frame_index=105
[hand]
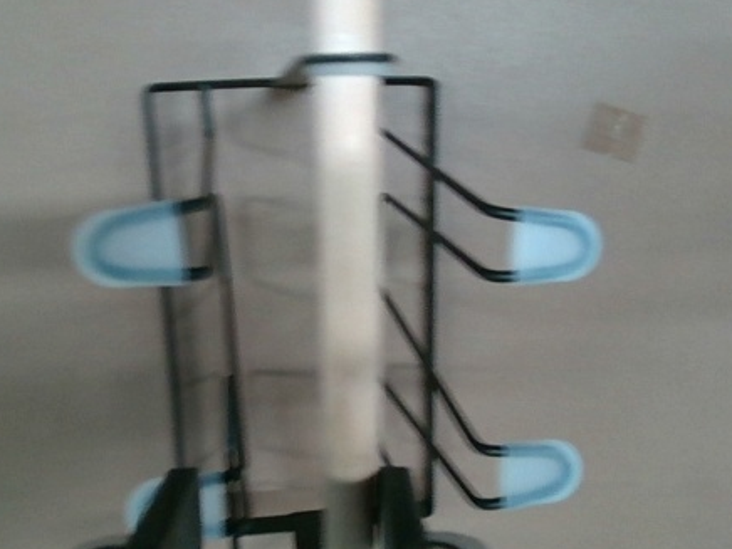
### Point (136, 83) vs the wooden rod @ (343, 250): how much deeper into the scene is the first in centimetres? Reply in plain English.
14.1 cm farther.

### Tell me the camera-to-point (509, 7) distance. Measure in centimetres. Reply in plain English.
Looks like 30.4 cm.

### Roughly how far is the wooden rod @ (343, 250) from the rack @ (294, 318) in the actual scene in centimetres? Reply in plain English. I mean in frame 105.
18.4 cm or so.

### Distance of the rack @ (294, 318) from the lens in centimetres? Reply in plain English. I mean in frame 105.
It's about 32.5 cm away.

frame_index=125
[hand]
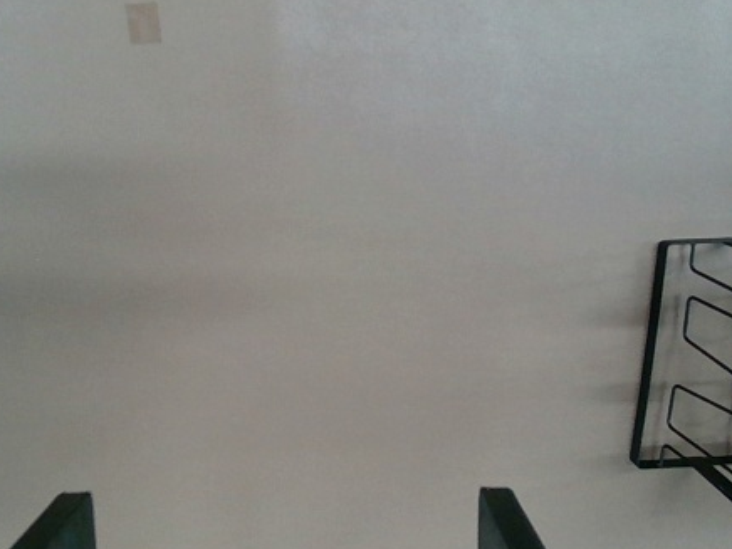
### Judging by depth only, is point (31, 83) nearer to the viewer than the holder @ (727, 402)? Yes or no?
Yes.

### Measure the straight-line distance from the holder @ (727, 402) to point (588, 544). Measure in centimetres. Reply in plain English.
19.7 cm or so.

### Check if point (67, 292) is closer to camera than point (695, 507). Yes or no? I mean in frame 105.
Yes.

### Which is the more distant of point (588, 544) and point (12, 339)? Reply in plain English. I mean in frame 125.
That's point (588, 544).

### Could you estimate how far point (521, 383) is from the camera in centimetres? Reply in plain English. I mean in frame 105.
Roughly 35.4 cm.

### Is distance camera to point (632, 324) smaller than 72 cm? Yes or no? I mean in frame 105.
Yes.

